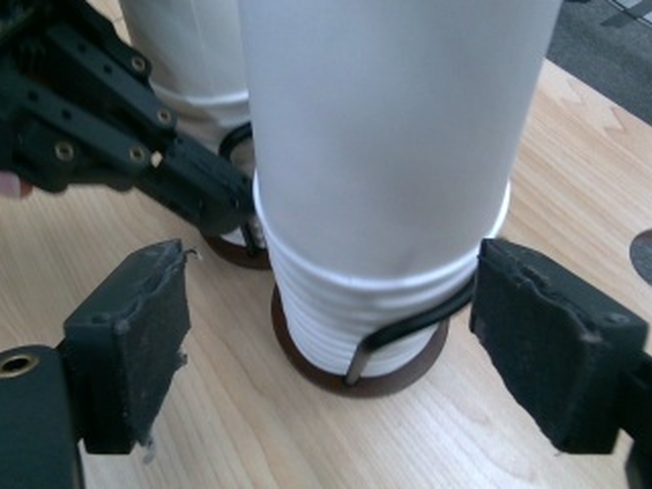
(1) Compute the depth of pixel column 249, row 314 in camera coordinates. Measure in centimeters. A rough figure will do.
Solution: 28
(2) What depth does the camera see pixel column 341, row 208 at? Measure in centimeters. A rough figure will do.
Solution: 12
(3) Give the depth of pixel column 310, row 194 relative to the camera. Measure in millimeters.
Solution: 125
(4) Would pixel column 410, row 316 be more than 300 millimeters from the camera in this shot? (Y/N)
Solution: N.
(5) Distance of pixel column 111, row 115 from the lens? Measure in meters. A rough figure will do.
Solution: 0.15
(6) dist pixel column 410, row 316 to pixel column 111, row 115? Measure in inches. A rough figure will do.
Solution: 5
